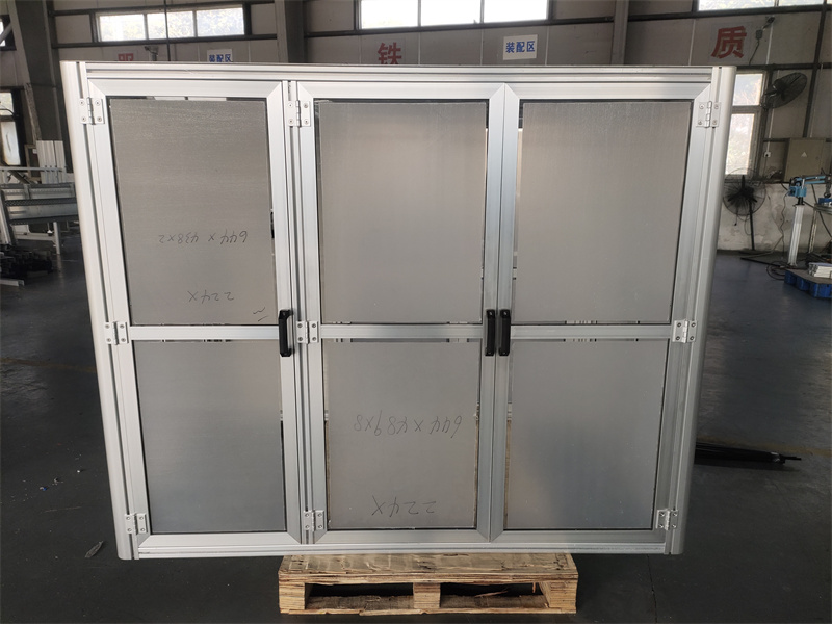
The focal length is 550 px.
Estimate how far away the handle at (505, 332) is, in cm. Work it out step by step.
Endpoints: (505, 308), (504, 356)
Physical size ≈ 14.5 cm
Size in the image = sqrt((505 - 504)^2 + (356 - 308)^2) = 48 px
Distance = focal length * physical size / size in the image = 550 * 14.5 / 48 = 166.1 cm
